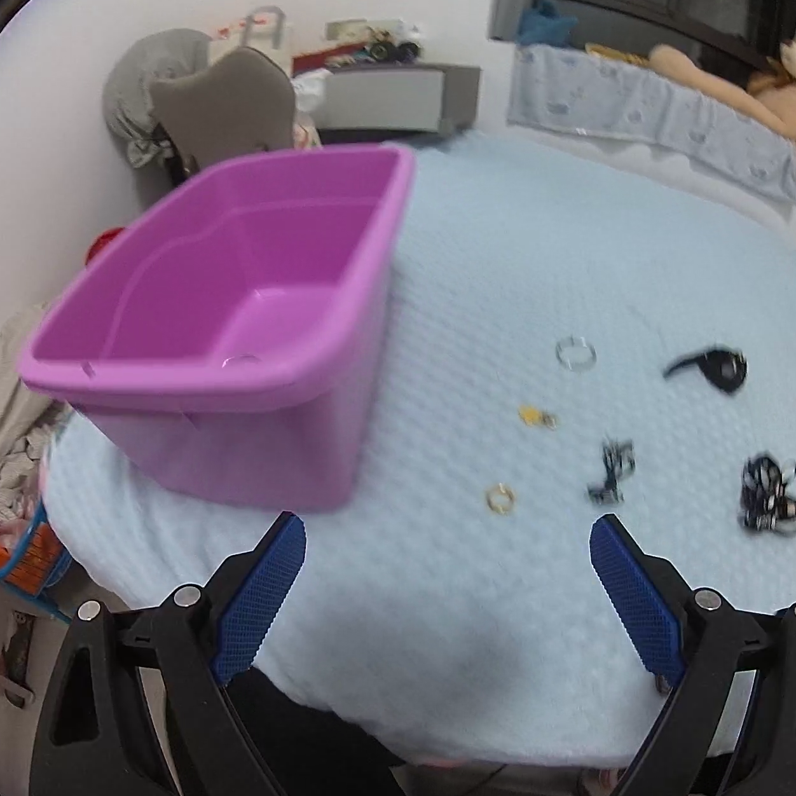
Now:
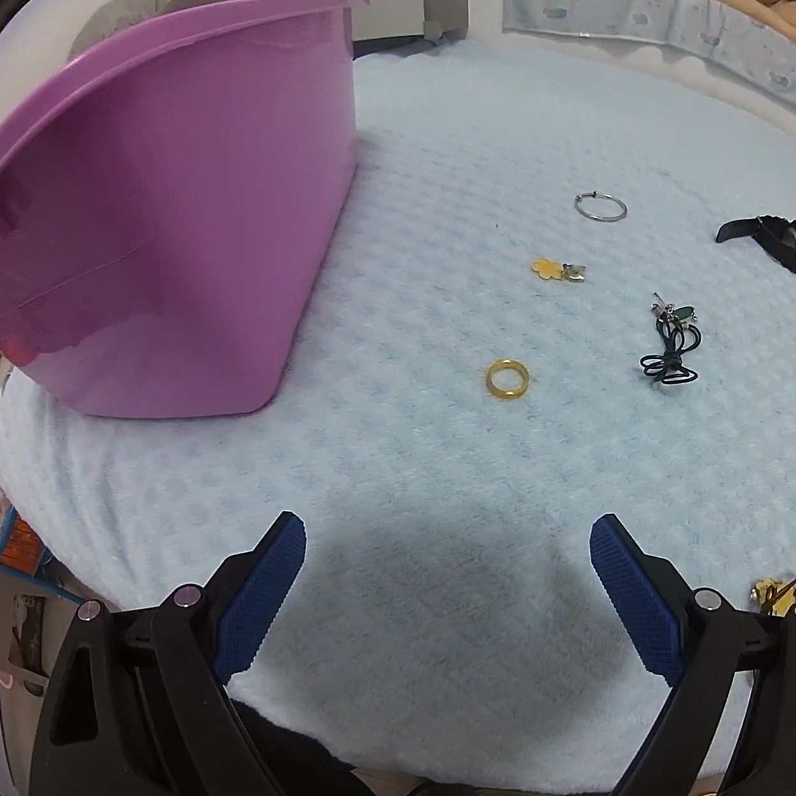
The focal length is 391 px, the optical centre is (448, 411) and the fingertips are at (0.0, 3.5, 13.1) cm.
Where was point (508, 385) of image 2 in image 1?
[500, 503]
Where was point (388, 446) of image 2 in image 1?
[427, 539]
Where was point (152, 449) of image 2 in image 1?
[245, 527]
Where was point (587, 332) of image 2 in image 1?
[553, 466]
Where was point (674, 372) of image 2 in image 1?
[610, 493]
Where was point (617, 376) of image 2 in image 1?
[570, 497]
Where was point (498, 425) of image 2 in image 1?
[493, 528]
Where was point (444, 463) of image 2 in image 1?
[461, 551]
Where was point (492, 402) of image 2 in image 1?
[490, 514]
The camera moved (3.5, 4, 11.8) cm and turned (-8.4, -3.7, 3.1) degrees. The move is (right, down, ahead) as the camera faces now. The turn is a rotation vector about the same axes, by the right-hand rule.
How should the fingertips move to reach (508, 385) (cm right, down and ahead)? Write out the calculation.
Same point in image 1: (500, 503)
Lens distortion: too large to triangulate
Depth ≈ 19.8 cm
Right of the camera = (x - centre x) × depth / focal length = (508 - 448) × 19.8 / 391 = 3.0 cm
Down from the camera = (y - centre y) × depth / focal length = (385 - 411) × 19.8 / 391 = -1.3 cm
From the fingertips = (right, down, depth) - fingertips = (3.0, -1.3, 19.8) - (0.0, 3.5, 13.1) = (3.0, -4.8, 6.7) cm
Is that point where the fingertips would close? no
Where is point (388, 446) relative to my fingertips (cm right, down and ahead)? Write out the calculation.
Same point in image 1: (427, 539)
Lens distortion: small
Without the rotation = (427, 539) rotated by (8.4, 3.7, -3.1) degrees = (458, 478)
Shift in x = 458 - 388 = 70 px
Pixels from centre = 458 - 448 = 10 px
Depth = (focal length × move right - pixels from centre × move ahead) / shift = (391 × 3.5 - 10 × 11.8) / 70 = (1368.5 - 118) / 70 = 1250.5 / 70 = 17.9 cm
Right of the camera = (x - centre x) × depth / focal length = (388 - 448) × 17.9 / 391 = -2.7 cm
Down from the camera = (y - centre y) × depth / focal length = (446 - 411) × 17.9 / 391 = 1.6 cm
From the fingertips = (right, down, depth) - fingertips = (-2.7, 1.6, 17.9) - (0.0, 3.5, 13.1) = (-2.7, -1.9, 4.8) cm
Is that point where the fingertips would close? no
